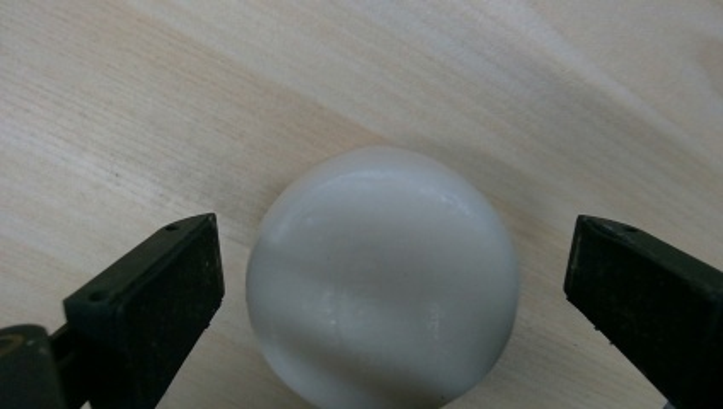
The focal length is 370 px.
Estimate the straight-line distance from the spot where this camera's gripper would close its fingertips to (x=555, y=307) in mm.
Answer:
61

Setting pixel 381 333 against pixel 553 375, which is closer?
pixel 381 333

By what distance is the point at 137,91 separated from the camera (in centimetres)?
10.8

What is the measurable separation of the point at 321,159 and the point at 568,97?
0.074 metres

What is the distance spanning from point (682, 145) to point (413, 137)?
81 mm

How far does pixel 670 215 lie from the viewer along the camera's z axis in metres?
0.114

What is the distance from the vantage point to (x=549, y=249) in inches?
4.56

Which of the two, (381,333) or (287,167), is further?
(287,167)

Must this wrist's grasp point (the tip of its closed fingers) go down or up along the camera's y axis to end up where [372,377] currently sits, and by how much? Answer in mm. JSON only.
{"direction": "down", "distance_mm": 35}

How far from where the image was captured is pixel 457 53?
0.344 ft

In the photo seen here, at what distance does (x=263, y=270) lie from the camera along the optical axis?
8.5 centimetres

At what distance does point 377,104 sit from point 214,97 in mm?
48

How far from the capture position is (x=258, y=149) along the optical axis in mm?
110

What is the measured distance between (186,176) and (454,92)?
0.083 m

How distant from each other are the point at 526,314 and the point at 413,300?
0.186 ft

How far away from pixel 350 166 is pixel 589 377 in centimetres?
11.1

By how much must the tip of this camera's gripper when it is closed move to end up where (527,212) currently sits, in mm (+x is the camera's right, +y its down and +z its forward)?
(42, -4, 1)

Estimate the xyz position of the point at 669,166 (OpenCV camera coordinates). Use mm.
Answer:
(93, -11, 111)

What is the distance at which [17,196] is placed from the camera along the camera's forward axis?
11.4cm

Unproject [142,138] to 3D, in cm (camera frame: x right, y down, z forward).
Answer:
(-6.5, -1.9, 11.0)

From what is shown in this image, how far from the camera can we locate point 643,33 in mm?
104

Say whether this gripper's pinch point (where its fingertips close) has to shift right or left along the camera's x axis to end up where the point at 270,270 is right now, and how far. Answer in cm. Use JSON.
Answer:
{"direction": "left", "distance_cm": 3.0}

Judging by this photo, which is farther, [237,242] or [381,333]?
[237,242]

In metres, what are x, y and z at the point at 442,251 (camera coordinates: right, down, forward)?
(0.018, 0.010, 0.082)

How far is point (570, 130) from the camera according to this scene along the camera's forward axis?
109 millimetres
